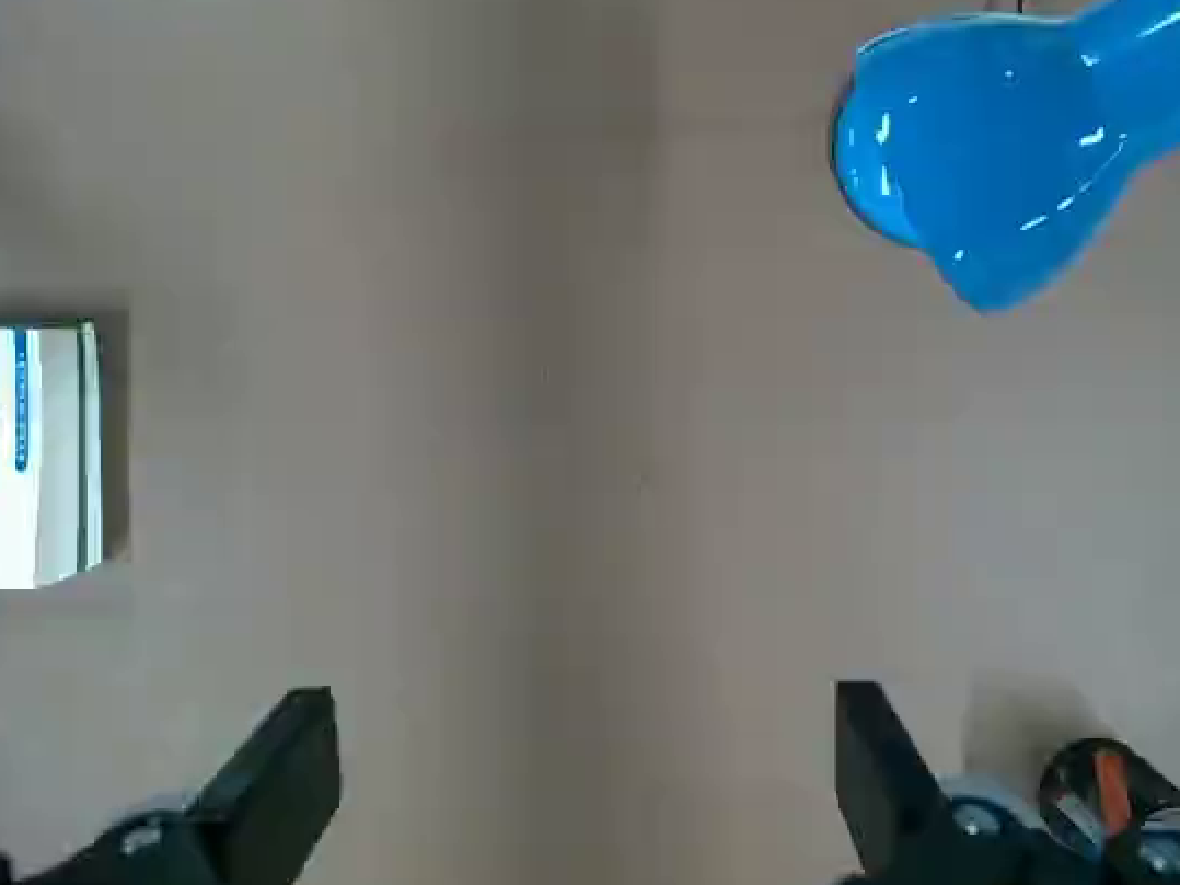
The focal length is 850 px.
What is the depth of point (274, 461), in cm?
58.9
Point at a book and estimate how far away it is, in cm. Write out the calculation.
Position in the image: (16, 386)
Edge pixels: (19, 327), (19, 588)
Size in the image = 588 − 327 = 261 px
Actual size ≈ 16.7 cm
Distance from the camera = focal length × actual size ÷ size in the image = 850 × 16.7 ÷ 261 = 54.4 cm
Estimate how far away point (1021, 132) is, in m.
0.27
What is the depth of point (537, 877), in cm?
59.5
